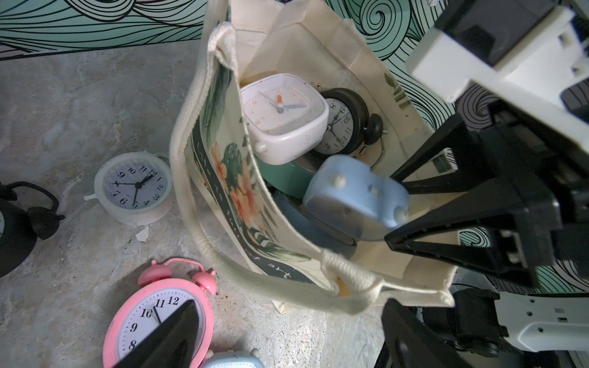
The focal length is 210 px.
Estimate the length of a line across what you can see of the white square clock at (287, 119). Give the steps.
True span: about 10.0 cm
Opposite edges: (270, 75), (301, 155)
Span in pixels = sqrt((301 - 270)^2 + (155 - 75)^2) = 86 px
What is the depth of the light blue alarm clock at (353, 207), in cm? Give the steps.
True span: about 6.4 cm
Opposite edges: (340, 231), (374, 173)
Span in pixels = sqrt((374 - 340)^2 + (231 - 173)^2) = 67 px
Depth = focal length * true span / span in pixels = 210 * 6.4 / 67 = 20.1 cm
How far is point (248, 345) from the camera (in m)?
0.290
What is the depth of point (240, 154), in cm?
13.0
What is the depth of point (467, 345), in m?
0.338
